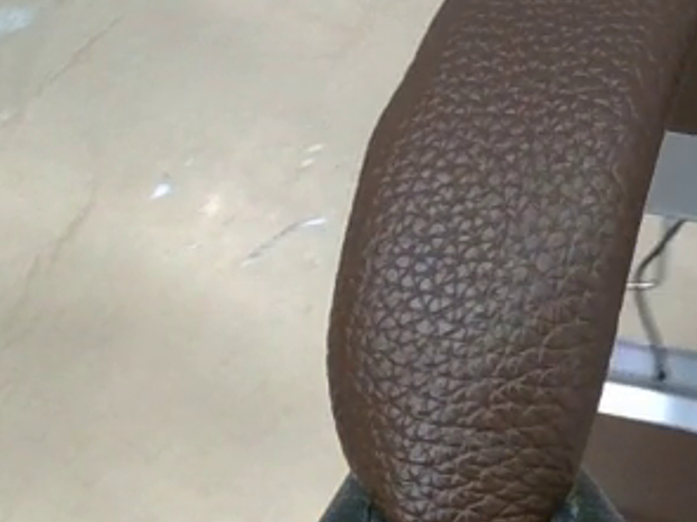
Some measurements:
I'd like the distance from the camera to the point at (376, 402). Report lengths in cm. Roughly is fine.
Somewhere near 11 centimeters.
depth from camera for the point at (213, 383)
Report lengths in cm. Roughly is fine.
It's 34 centimeters away.
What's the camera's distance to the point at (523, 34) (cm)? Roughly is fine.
It's 12 centimeters away.
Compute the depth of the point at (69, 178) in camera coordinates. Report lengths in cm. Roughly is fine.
The point at (69, 178) sits about 37 centimeters away.
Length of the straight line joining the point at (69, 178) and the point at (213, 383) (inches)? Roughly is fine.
About 3 inches.
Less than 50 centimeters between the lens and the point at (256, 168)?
Yes.
